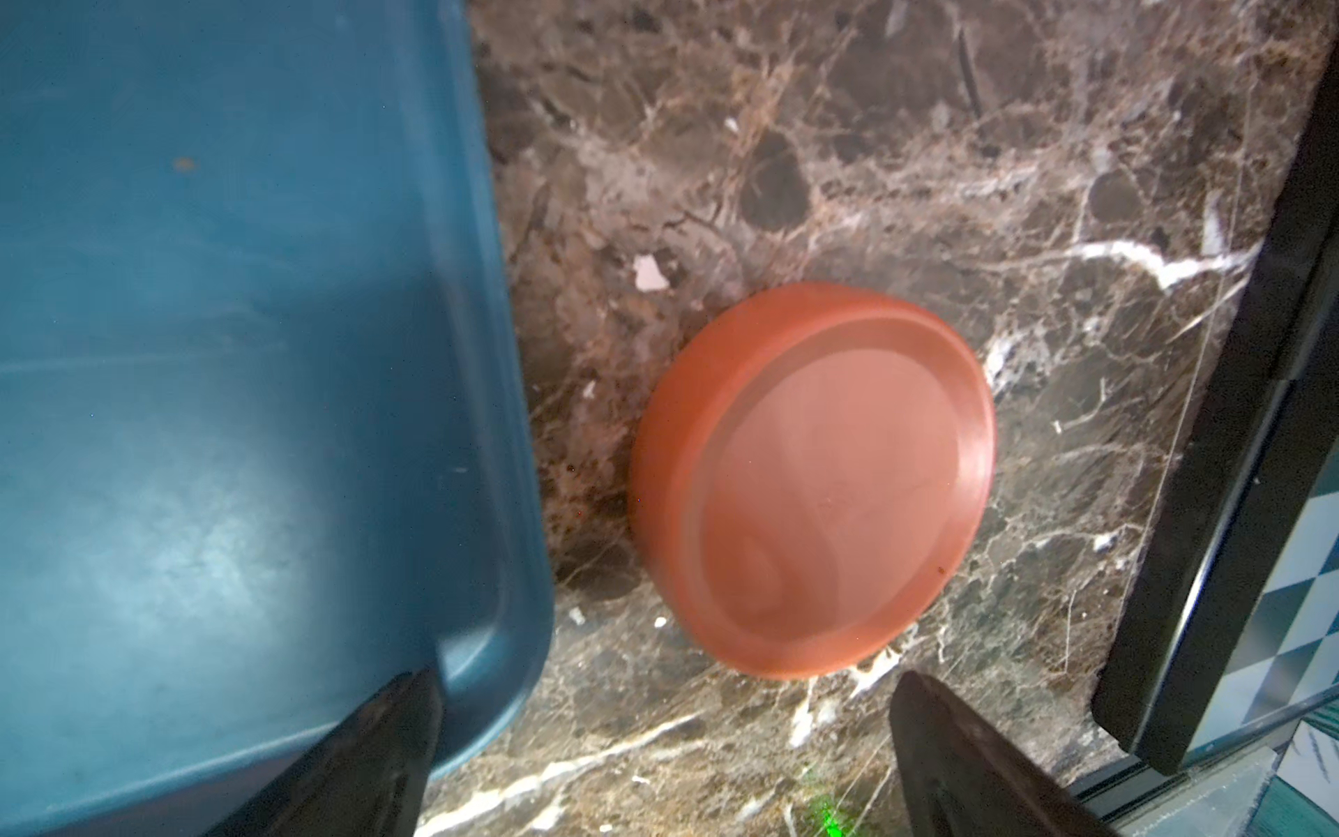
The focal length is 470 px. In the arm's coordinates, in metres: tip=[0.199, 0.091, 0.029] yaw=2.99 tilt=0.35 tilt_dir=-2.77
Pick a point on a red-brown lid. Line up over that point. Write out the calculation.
Red-brown lid: pixel (819, 486)
Spot straight below the gripper: (641, 631)
Error right in the image ≈ 0.033 m
Error up in the image ≈ 0.039 m
Image right, in the arm's axes = (cos(yaw), sin(yaw)) = (cos(2.99), sin(2.99)) = (-0.989, 0.151)
Image up, in the arm's axes = (-sin(yaw), cos(yaw)) = (-0.151, -0.989)
Move = error right × image right + error up × image up = 0.033 × (-0.989, 0.151) + 0.039 × (-0.151, -0.989) = (-0.039, -0.034) m
Target = tip + move = (0.199, 0.091) + (-0.039, -0.034) = (0.160, 0.057) m
Length of the move = √((-0.039)² + (-0.034)²) = 0.052 m
Lined up before the move (within 0.02 m)? 0.052 ≥ 0.02, so no
